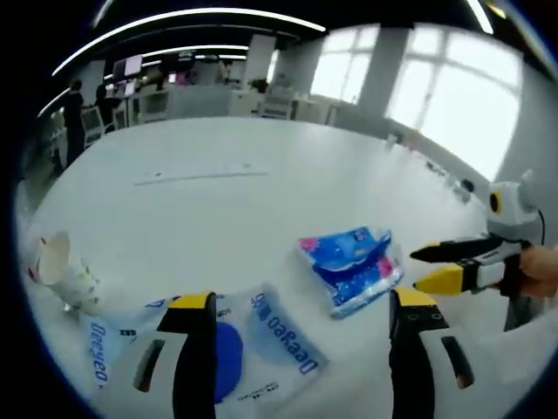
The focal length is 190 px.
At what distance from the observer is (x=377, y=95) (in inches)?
85.96

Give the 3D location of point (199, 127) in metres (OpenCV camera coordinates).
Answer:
(-0.368, -0.328, 0.575)

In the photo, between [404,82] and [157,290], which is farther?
[404,82]

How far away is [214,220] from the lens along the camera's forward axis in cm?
24.6

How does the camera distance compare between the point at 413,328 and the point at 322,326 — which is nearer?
the point at 413,328

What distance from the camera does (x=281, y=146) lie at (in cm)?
53.7

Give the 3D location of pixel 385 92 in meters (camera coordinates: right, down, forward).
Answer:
(1.296, -1.778, 2.026)

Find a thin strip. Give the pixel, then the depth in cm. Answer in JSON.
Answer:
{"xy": [200, 173], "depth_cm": 33.4}

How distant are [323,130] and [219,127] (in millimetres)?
515

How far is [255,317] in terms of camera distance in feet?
0.489

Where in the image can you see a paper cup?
(61, 271)

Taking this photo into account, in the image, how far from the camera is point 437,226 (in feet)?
1.243

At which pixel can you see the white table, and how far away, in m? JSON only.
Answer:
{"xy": [227, 201], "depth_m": 0.284}

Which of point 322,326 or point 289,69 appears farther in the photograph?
point 289,69

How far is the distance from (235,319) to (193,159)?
0.373 meters

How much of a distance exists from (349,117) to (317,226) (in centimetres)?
305.3

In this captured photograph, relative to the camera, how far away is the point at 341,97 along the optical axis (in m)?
2.834

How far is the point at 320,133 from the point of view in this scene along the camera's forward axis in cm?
80.2

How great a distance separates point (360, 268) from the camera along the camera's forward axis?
21.2 centimetres

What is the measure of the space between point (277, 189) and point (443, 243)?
28.9 centimetres
